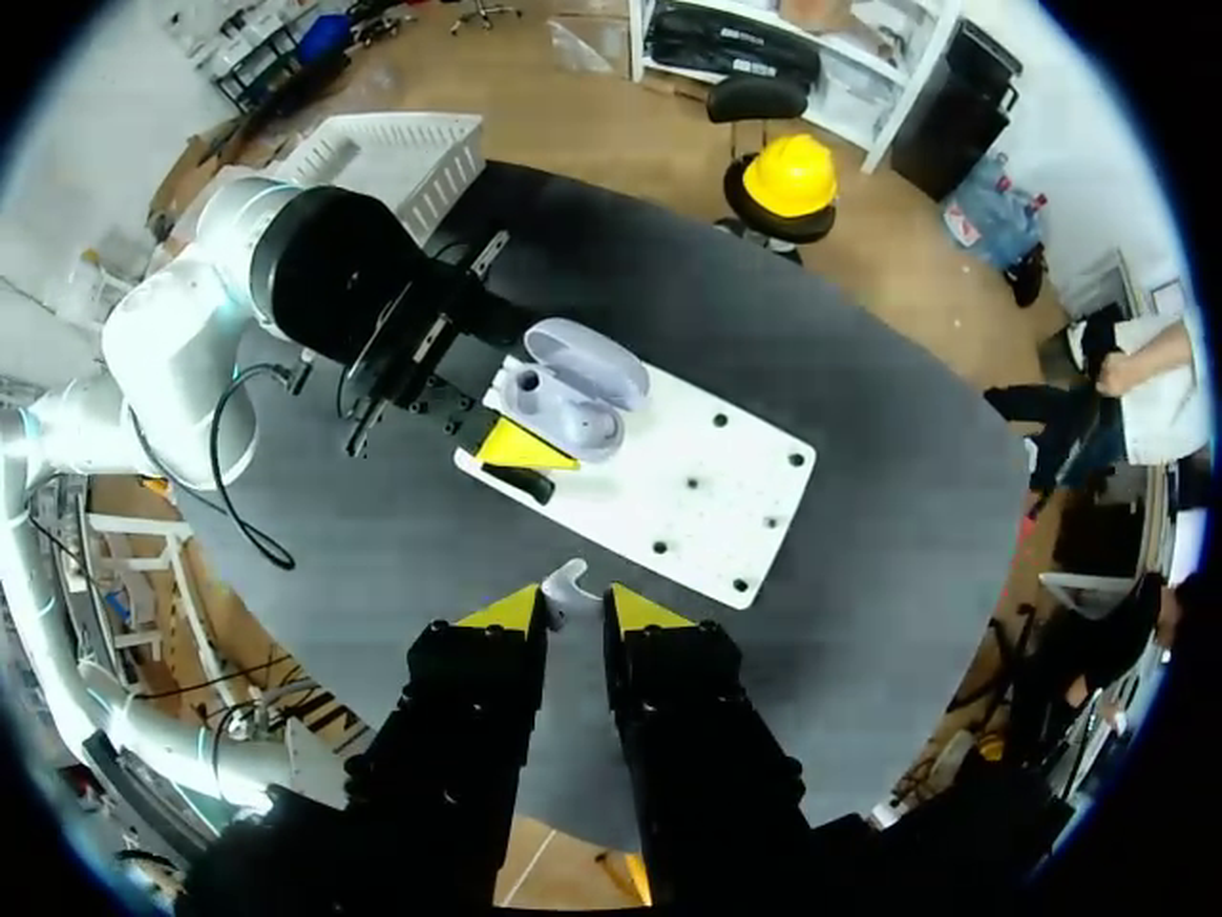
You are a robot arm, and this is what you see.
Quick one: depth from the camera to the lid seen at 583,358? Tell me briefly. Estimated at 13.8 cm.
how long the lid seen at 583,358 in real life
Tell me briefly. Around 4.8 cm long.
